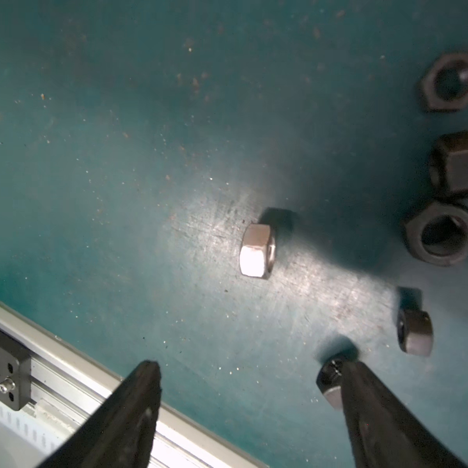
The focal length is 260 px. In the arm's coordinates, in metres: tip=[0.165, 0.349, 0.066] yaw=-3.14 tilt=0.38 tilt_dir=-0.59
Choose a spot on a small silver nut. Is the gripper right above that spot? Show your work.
Small silver nut: at (259, 244)
Spot straight below the gripper: (277, 301)
Error right in the picture ≈ -0.006 m
Error up in the picture ≈ 0.036 m
Picture right, in the arm's axes = (cos(yaw), sin(yaw)) = (cos(-3.14), sin(-3.14)) = (-1.000, -0.002)
Picture up, in the arm's axes = (-sin(yaw), cos(yaw)) = (0.002, -1.000)
Move = error right * picture right + error up * picture up = -0.006 * (-1.000, -0.002) + 0.036 * (0.002, -1.000) = (0.006, -0.036) m
Goal = tip + move = (0.165, 0.349) + (0.006, -0.036) = (0.171, 0.313) m
Distance to move = sqrt(0.006^2 + (-0.036)^2) = 0.036 m
Lined up (within 0.02 m)? 0.036 >= 0.02, so no
